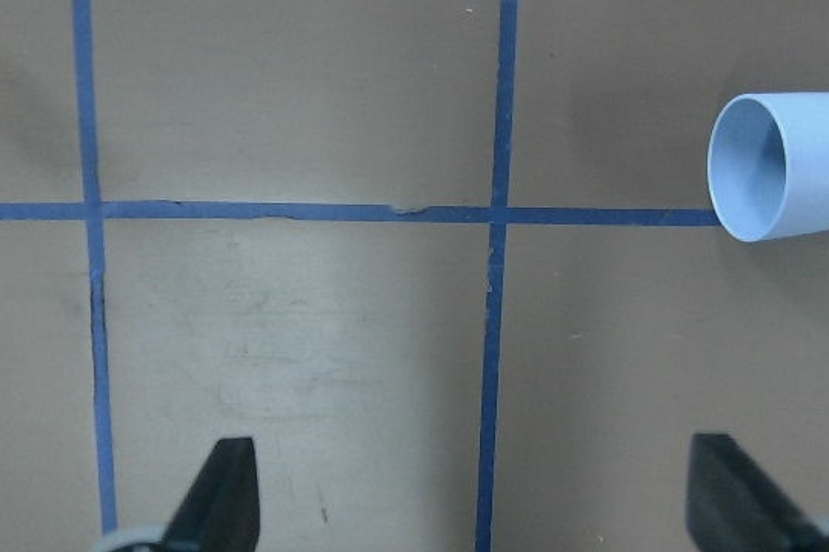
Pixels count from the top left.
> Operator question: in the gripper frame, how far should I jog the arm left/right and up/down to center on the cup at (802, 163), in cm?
16.7 centimetres to the right, 5.3 centimetres up.
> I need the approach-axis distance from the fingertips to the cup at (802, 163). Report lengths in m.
0.205 metres.
